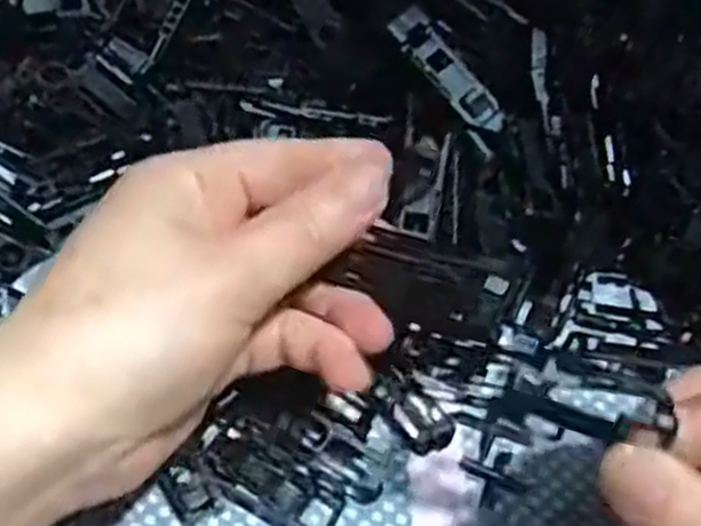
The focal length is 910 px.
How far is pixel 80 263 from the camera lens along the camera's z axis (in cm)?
20.2

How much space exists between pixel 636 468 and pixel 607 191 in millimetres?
140

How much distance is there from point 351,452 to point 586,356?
86mm

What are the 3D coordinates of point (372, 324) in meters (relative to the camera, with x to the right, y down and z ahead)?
(0.006, 0.016, 0.243)

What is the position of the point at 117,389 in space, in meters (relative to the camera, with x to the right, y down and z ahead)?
(-0.050, 0.027, 0.194)

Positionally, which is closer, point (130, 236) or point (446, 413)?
point (130, 236)

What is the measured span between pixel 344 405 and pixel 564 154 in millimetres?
118

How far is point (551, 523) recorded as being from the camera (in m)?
0.288

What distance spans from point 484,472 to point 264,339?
0.313ft

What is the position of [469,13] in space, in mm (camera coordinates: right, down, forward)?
(43, -91, 331)

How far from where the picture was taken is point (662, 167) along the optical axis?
0.315 metres

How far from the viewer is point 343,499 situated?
28.5cm

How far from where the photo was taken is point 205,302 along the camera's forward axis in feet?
0.666

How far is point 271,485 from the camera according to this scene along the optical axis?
285 millimetres

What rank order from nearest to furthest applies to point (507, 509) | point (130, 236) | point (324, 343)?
point (130, 236)
point (324, 343)
point (507, 509)

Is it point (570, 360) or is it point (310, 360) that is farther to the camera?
point (570, 360)

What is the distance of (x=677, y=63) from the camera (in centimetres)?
31.5

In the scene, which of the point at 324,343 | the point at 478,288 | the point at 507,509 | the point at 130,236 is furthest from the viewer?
the point at 478,288

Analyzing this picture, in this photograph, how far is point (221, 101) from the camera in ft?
1.093

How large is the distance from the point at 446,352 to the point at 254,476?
0.078 meters

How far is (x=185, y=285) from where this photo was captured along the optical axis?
0.203 meters

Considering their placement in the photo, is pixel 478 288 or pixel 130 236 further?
pixel 478 288

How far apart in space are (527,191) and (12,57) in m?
0.194
